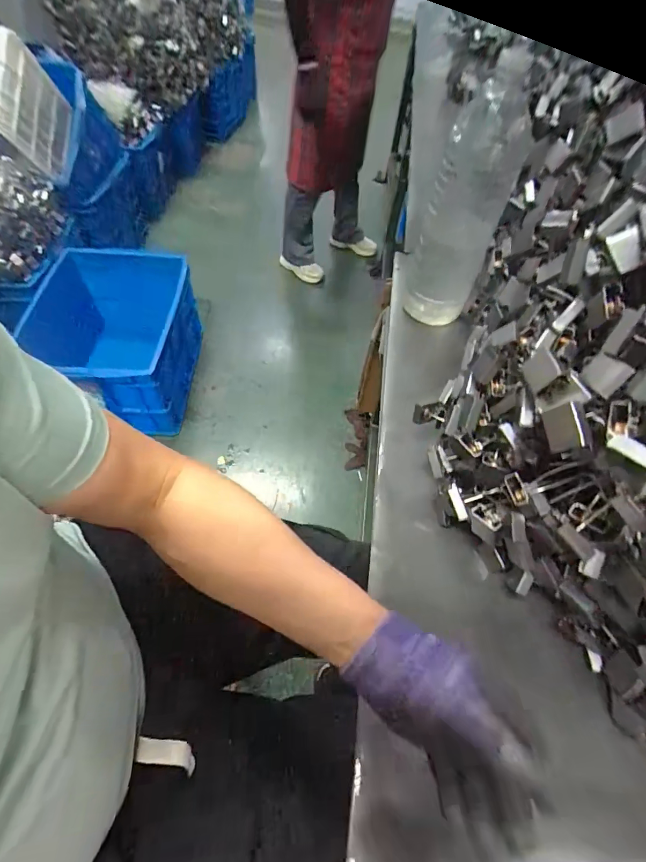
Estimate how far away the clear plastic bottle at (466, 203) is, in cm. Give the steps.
Edge pixels: (525, 47), (415, 320)
Real size ≈ 39.1 cm
Size in pixels = √((525 - 415)² + (320 - 47)²) = 294 px
Focal length ≈ 400 px
Distance from the camera = focal length · real size / size in pixels = 400 · 39.1 / 294 = 53.2 cm
